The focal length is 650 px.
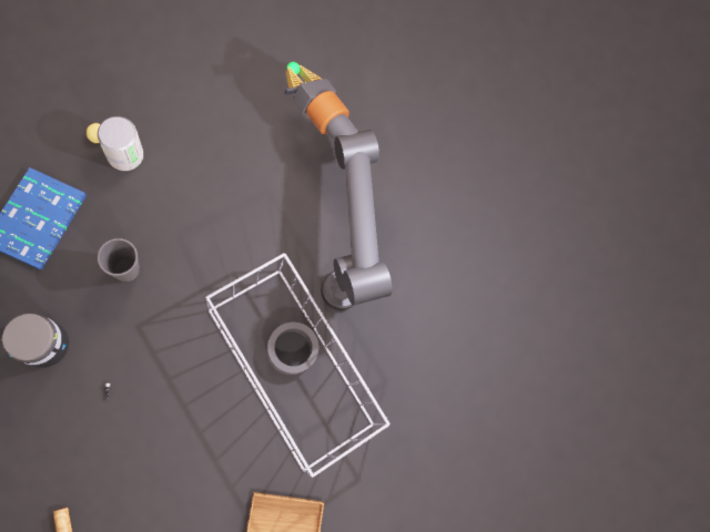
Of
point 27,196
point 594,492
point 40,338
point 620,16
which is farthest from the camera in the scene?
point 620,16

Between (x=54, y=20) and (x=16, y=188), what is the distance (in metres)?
0.399

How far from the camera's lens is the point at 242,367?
1309mm

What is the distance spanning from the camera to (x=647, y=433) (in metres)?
1.441

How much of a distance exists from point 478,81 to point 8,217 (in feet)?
3.573

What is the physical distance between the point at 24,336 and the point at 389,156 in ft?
2.737

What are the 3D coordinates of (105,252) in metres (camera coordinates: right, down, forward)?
(-0.476, -0.027, 1.241)

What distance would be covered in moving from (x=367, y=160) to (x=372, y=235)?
6.31 inches

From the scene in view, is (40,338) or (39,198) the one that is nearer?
(40,338)

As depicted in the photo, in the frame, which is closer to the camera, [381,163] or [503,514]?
[503,514]

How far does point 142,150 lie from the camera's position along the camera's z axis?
53.91 inches

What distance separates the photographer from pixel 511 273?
4.832ft

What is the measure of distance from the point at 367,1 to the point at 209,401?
3.305ft

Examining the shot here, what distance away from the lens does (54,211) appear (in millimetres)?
1307

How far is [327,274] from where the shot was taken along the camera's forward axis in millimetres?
1394

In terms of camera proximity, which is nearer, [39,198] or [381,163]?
[39,198]

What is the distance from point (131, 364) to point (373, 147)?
24.99 inches

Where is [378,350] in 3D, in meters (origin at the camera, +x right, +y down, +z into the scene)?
(0.051, 0.180, 1.375)

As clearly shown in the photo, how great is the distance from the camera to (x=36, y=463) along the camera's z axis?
1.206 metres

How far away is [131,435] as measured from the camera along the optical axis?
4.094 feet

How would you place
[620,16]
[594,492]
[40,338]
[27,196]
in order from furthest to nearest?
[620,16] → [594,492] → [27,196] → [40,338]

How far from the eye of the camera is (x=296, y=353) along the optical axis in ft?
4.403

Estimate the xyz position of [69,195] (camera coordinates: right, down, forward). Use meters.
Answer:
(-0.581, -0.143, 1.319)
